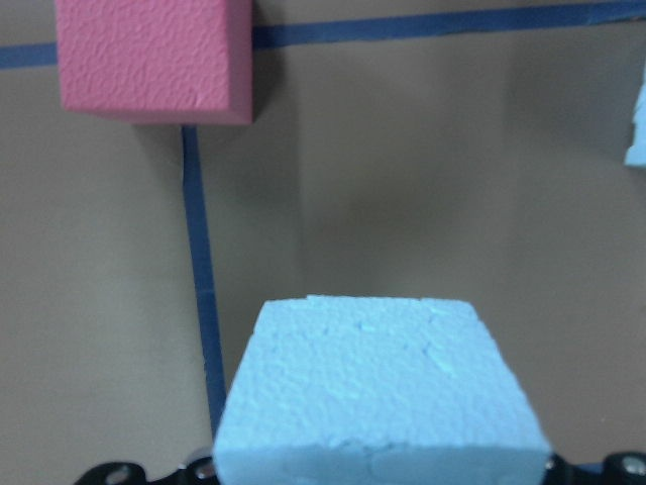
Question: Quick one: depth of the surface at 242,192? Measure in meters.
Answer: Close to 0.25 meters.

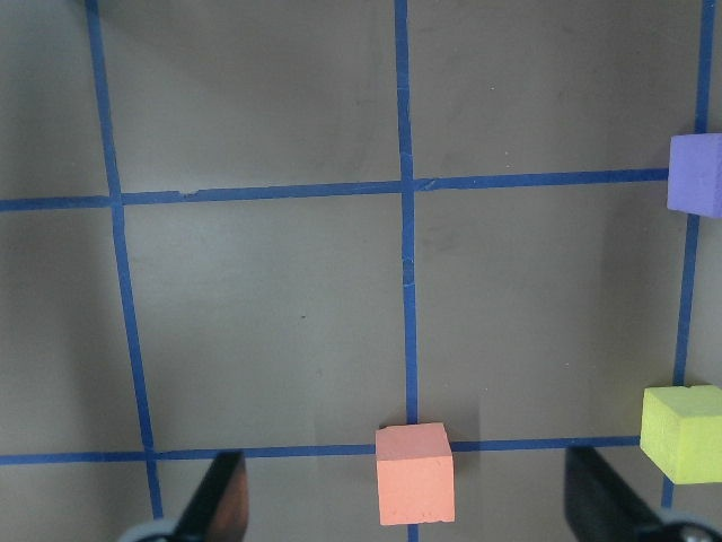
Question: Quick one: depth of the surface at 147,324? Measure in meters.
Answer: Close to 0.46 meters.

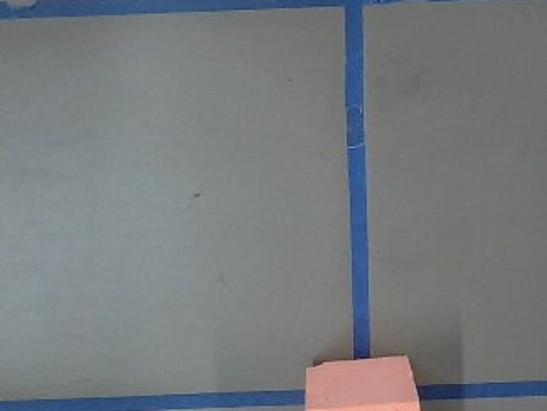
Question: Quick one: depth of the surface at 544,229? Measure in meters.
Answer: Close to 0.45 meters.

